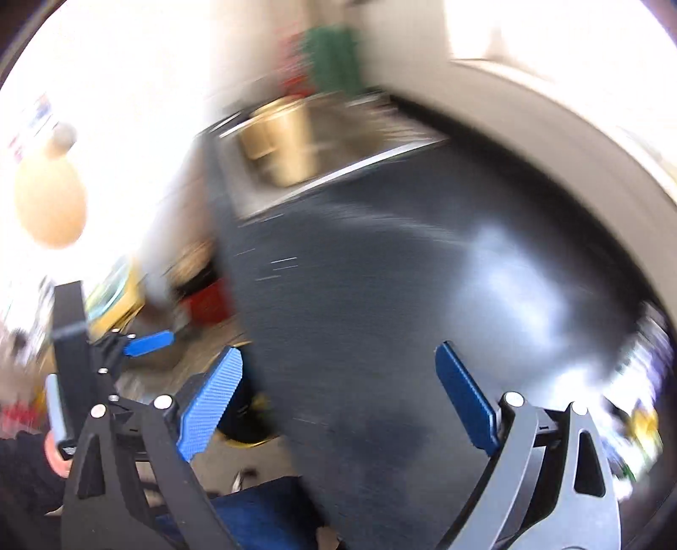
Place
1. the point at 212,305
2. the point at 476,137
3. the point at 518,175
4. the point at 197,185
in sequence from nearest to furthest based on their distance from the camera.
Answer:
the point at 518,175 → the point at 476,137 → the point at 197,185 → the point at 212,305

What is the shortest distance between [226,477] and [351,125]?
4.413ft

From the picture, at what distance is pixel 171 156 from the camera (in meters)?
0.770

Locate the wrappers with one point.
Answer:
(635, 406)

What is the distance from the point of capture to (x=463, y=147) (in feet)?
1.421

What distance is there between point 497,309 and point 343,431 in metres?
0.211

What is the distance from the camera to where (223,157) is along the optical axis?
0.557 meters

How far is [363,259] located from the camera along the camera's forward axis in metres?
0.320

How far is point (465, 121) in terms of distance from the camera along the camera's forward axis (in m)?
0.419

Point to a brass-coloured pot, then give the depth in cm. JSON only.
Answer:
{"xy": [279, 140], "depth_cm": 59.7}

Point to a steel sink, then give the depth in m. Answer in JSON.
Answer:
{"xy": [360, 140], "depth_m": 0.549}

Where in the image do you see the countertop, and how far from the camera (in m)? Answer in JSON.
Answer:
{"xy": [381, 275], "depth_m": 0.303}

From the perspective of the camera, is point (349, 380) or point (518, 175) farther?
point (518, 175)

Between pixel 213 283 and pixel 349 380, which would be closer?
pixel 349 380

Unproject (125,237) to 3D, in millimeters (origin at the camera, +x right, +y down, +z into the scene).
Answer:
(-971, -181, 869)

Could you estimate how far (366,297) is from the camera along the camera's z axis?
29.2 centimetres

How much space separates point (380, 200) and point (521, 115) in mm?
303

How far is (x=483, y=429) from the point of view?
6.6 cm

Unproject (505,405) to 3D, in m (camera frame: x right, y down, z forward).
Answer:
(0.056, 0.044, 0.067)

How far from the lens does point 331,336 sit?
0.273 metres

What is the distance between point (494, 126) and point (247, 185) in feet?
1.585
